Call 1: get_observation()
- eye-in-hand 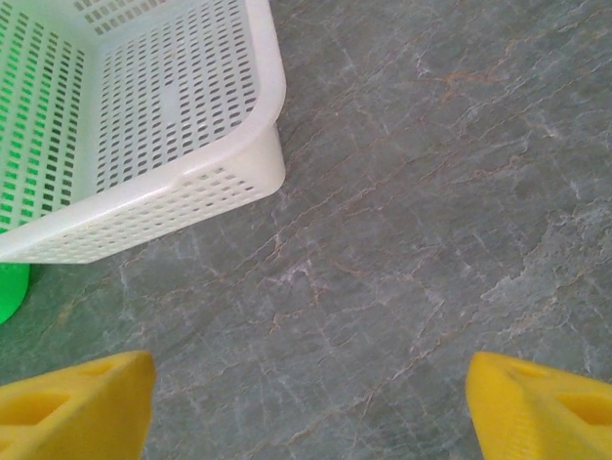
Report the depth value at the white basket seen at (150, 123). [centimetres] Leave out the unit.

35.9

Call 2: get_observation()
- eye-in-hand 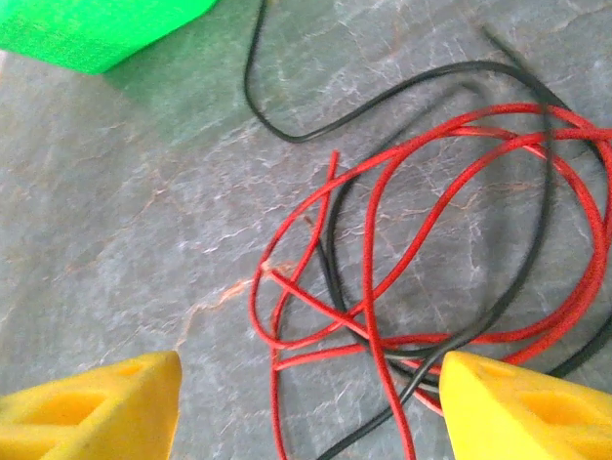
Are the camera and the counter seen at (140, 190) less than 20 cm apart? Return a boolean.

False

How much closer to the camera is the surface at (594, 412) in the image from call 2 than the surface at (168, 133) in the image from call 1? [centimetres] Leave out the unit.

28.2

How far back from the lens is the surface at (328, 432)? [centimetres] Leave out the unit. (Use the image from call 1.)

21.9

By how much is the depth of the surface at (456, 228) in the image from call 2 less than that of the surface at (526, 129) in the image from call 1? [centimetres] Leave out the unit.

10.2

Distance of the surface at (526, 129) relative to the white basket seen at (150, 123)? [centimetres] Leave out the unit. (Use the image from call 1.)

31.3

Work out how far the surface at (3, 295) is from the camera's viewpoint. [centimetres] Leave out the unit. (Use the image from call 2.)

39.4

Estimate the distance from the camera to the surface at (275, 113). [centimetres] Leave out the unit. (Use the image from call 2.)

21.0

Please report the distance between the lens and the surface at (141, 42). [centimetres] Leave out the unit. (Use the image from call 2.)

29.2

